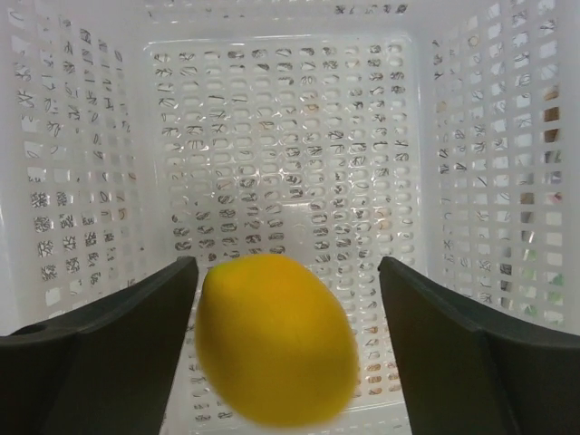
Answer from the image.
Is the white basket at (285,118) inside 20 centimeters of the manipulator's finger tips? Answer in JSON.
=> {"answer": true}
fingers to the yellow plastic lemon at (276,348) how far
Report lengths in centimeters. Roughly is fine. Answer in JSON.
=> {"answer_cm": 3}
